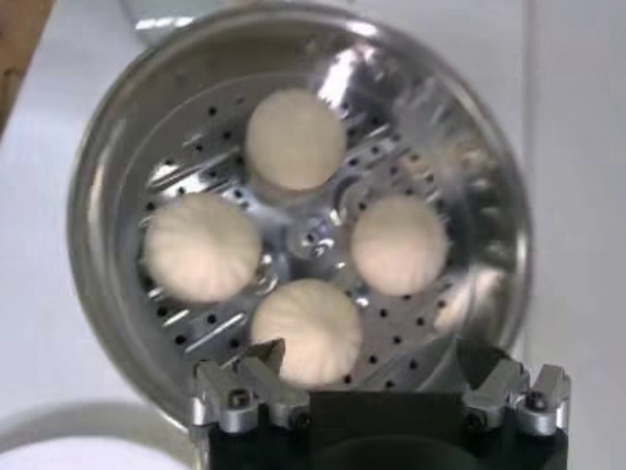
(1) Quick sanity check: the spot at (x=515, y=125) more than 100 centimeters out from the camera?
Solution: no
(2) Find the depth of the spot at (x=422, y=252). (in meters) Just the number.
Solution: 0.317
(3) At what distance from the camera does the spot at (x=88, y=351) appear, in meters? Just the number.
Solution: 0.436
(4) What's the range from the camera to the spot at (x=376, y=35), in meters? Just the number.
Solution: 0.328
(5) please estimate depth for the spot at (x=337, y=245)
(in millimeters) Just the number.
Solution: 352
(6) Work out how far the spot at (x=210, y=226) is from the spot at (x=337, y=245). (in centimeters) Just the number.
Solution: 10.3
